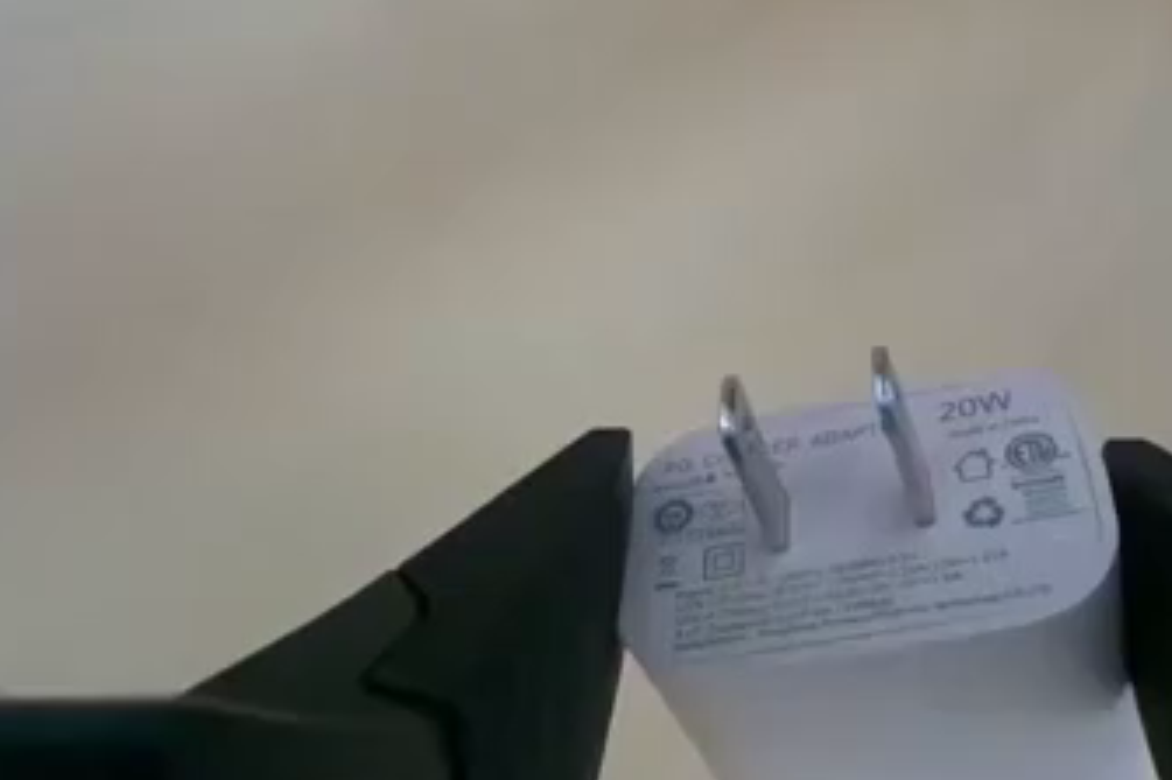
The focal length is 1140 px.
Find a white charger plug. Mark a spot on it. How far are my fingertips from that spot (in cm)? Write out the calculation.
Where the fingertips would meet: at (860, 486), depth ~ 11.0 cm
White charger plug: at (872, 561), depth ~ 9.1 cm
Ahead = object depth - fingertip depth = 9.1 - 11.0 = -1.9 cm
Right of the fingertips ~ -0.1 cm
Down from the fingertips ~ 0.3 cm
Straight-line distance = sqrt(ahead**2 + right**2 + down**2) = sqrt((-1.9)**2 + (-0.1)**2 + 0.3**2) = 1.9 cm
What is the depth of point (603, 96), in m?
0.21
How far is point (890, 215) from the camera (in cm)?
24.5
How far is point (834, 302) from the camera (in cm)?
23.8
